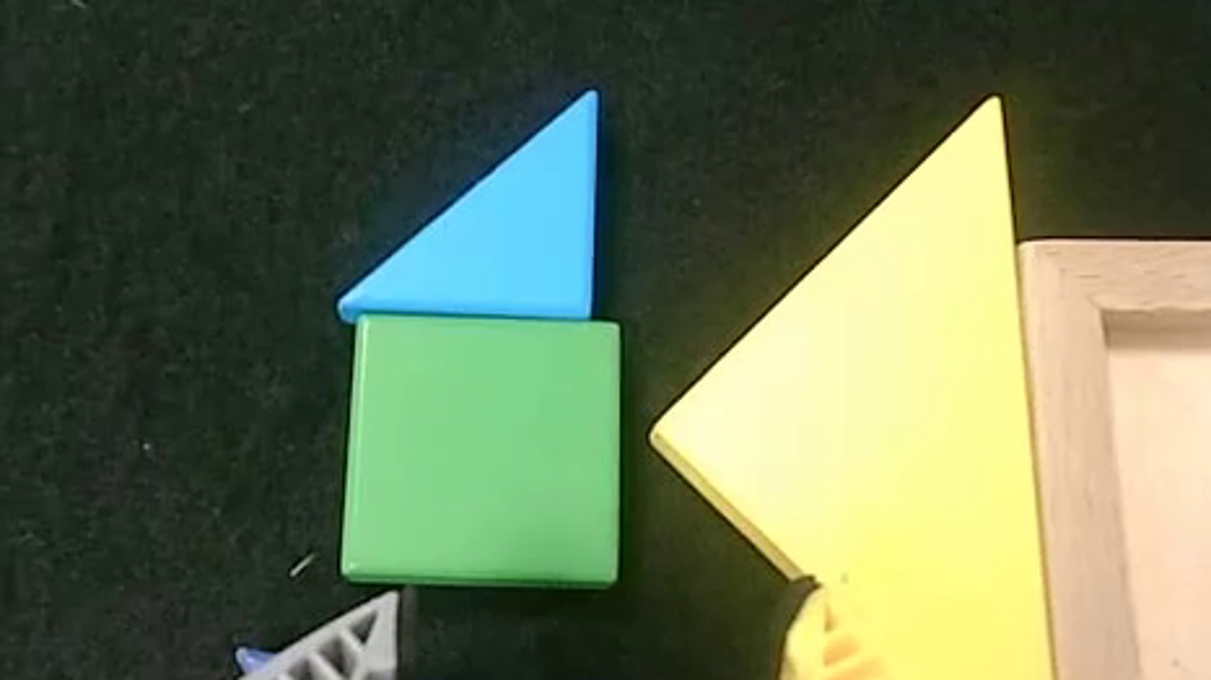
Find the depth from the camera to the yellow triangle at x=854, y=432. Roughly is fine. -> 15 cm.
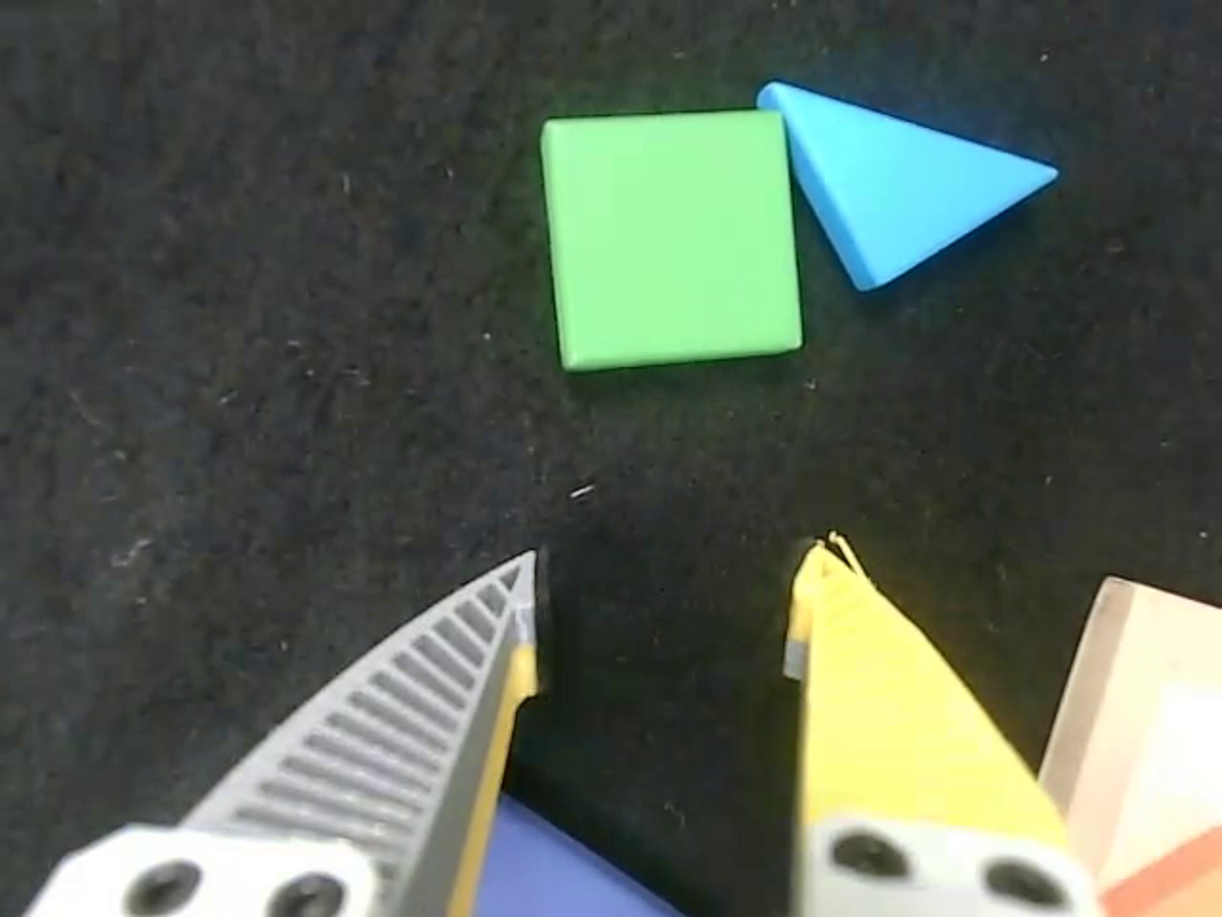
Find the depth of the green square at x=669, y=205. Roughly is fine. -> 13 cm.
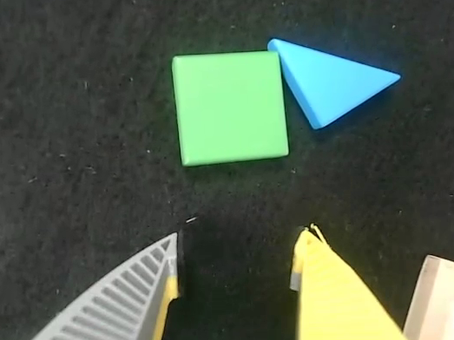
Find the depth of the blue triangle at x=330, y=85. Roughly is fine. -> 14 cm.
